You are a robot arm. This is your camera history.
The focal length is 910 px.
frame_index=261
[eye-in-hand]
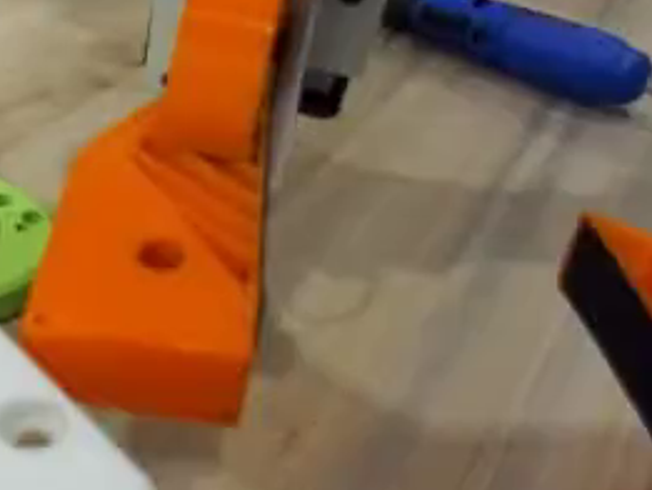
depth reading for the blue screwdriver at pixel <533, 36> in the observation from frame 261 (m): 0.623
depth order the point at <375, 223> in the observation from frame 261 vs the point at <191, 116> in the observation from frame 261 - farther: point at <375, 223> in the observation from frame 261
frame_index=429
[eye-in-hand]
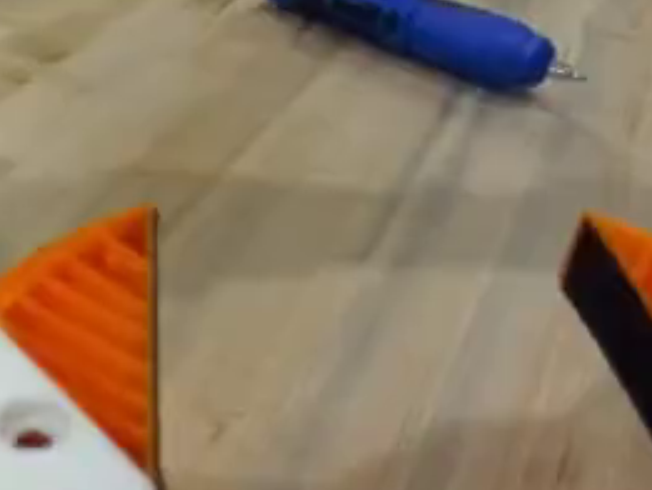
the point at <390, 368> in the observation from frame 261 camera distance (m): 0.409
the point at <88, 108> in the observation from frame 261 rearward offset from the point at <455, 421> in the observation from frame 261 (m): 0.120
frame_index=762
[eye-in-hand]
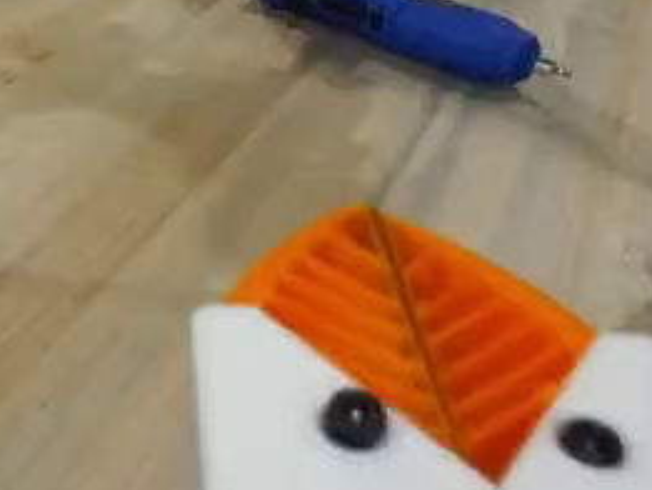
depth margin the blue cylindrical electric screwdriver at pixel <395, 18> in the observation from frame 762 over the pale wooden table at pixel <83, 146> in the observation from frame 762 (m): 0.146
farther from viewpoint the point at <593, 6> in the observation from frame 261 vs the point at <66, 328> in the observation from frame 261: point at <593, 6> in the observation from frame 261
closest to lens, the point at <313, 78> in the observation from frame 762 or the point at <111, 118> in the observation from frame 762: point at <111, 118> in the observation from frame 762
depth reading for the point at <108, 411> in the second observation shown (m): 0.121
